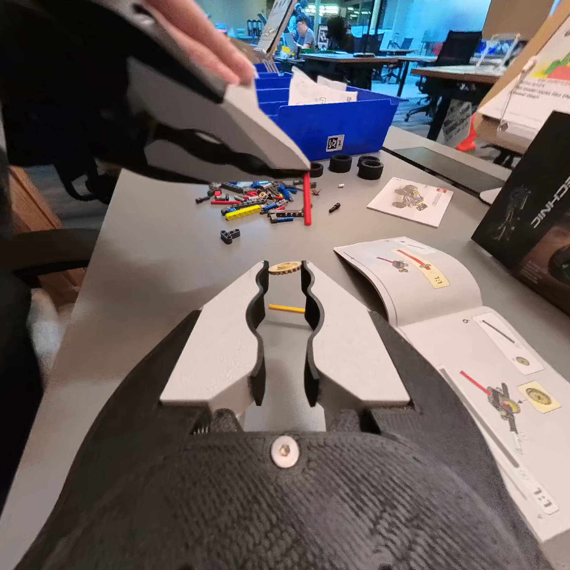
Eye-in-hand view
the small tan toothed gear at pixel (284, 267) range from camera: 14.6 centimetres
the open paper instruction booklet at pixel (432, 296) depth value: 22.5 centimetres
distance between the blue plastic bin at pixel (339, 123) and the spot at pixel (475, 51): 479.4 centimetres
